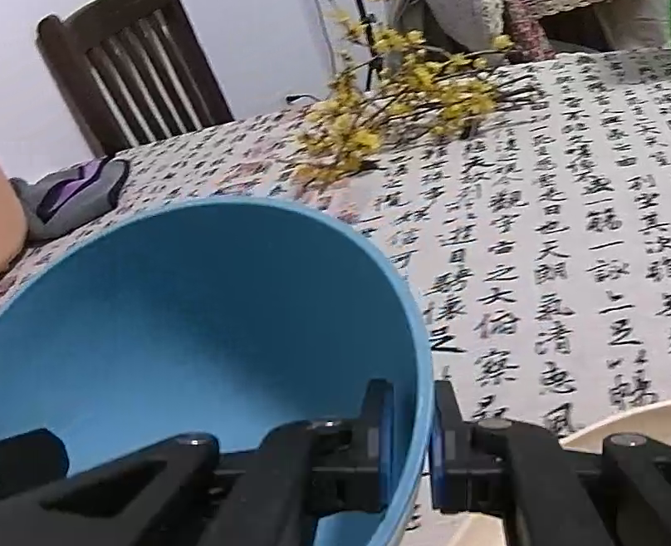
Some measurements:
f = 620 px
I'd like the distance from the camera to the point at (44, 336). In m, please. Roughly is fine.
0.19 meters
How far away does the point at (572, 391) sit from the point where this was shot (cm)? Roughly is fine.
29 centimeters
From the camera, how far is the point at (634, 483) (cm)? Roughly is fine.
7 centimeters
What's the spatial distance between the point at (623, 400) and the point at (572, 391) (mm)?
27 millimeters
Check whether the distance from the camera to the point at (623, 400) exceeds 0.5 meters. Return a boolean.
False
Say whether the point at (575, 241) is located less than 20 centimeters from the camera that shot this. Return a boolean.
False
